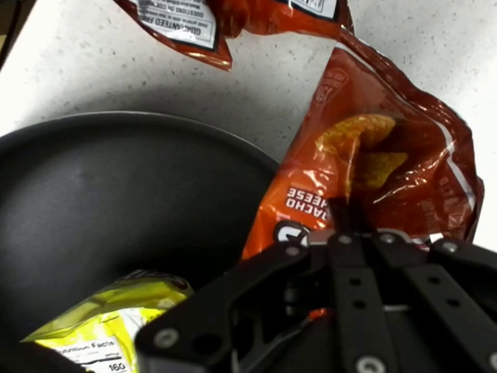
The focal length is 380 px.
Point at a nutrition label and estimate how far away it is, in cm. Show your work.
Location: (181, 18)
Endpoints: (144, 24), (216, 24)
Size in the image = 216 - 144 = 72 px
Real size ~ 3.7 cm
Distance = focal length * real size / size in the image = 380 * 3.7 / 72 = 19.5 cm
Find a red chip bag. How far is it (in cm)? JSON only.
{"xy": [379, 152], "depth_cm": 16.1}
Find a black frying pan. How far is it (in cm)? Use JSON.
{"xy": [103, 195], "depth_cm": 27.6}
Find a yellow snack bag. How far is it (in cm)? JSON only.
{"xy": [89, 334], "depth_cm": 24.1}
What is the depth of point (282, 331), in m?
0.118
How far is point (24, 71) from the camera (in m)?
0.235
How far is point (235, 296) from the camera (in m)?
0.097
